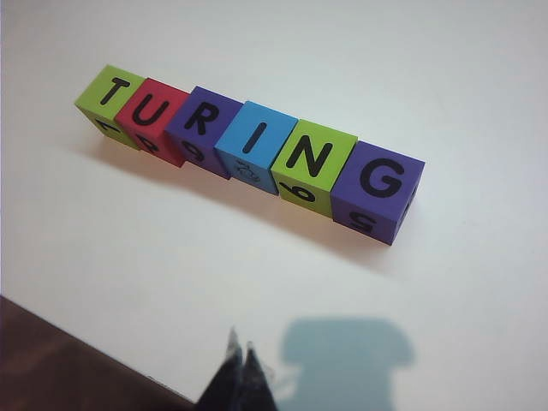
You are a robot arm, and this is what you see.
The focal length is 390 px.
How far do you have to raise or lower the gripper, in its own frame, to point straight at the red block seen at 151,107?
2.5 centimetres down

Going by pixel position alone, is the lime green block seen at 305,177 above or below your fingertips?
above

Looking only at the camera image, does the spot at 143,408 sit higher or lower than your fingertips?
lower

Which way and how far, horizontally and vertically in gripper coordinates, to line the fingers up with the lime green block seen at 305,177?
2.4 centimetres right, 5.1 centimetres down

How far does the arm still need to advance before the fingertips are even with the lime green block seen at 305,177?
19.2 centimetres

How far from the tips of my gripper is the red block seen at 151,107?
29.3 centimetres

